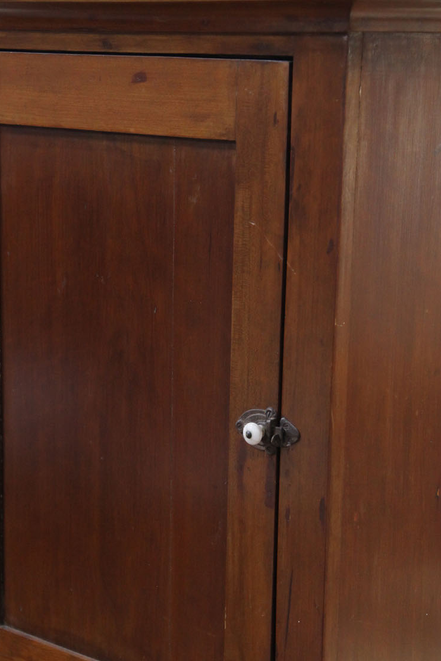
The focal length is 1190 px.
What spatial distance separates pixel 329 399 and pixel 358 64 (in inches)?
12.0

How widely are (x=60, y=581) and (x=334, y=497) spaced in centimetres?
40

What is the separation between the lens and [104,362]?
131 cm

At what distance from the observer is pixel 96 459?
1327 mm

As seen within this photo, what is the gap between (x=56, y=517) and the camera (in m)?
1.37

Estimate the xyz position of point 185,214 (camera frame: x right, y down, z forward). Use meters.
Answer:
(-0.04, -0.12, 1.22)

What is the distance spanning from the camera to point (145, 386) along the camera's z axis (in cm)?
127

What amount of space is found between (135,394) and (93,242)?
17 centimetres

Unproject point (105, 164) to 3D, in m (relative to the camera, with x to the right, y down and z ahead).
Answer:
(-0.12, -0.18, 1.27)

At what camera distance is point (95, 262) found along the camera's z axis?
1297 mm

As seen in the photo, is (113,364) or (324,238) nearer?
(324,238)

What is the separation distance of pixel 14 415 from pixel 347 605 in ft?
1.52

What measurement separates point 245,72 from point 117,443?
1.41ft

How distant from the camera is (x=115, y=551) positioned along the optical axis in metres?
1.32

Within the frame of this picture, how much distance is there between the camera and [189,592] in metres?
1.26

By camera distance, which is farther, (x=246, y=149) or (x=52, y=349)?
(x=52, y=349)

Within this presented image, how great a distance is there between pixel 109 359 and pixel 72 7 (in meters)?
0.37

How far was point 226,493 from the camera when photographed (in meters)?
1.21

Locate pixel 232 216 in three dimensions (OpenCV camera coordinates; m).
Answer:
(0.01, -0.11, 1.18)

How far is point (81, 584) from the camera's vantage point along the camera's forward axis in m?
1.35
